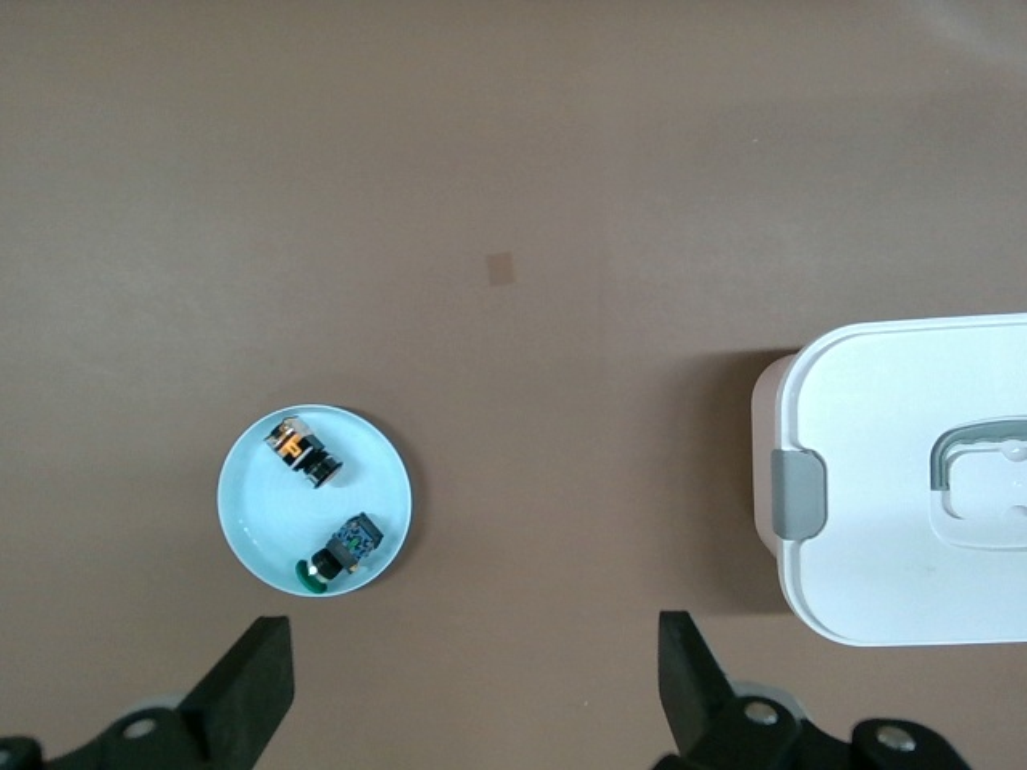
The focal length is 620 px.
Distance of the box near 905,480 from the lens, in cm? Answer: 44.2
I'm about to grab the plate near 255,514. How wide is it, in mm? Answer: 189
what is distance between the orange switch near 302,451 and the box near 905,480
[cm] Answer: 49.3
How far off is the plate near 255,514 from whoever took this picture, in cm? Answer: 61.1
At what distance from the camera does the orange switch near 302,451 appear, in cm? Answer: 57.0
